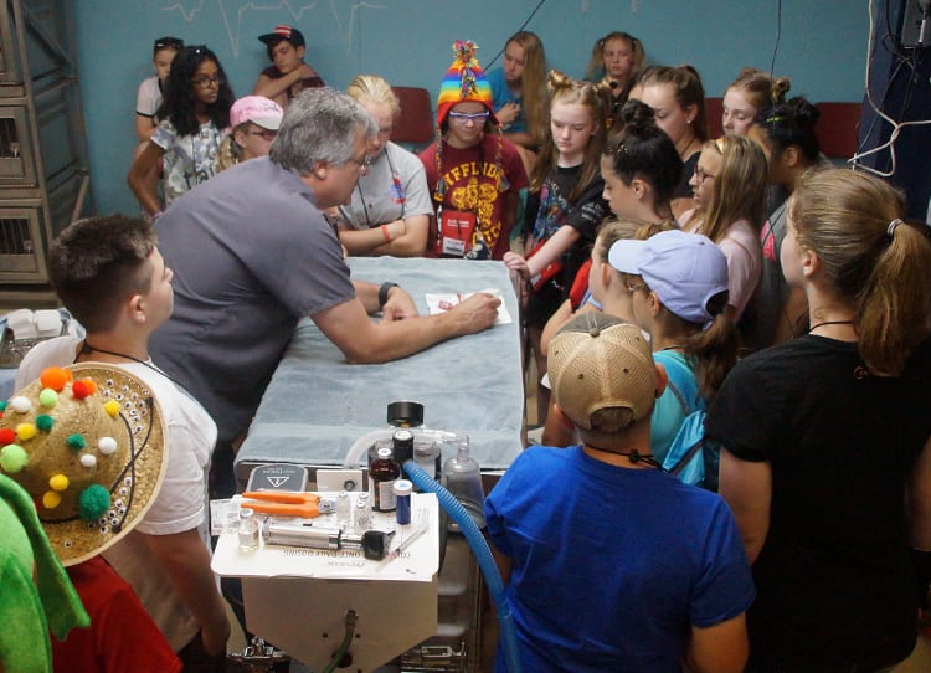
Seen from the camera, the man with gray hair near (281, 267) lies at a depth of 2.91 metres.
The depth of the beige baseball cap near (601, 368) is 2.12 metres.
The range from the camera to the woman with blonde hair near (561, 205) is 4.08 metres.
The range from the camera to the small medicine vial near (384, 481) is 2.18 metres.
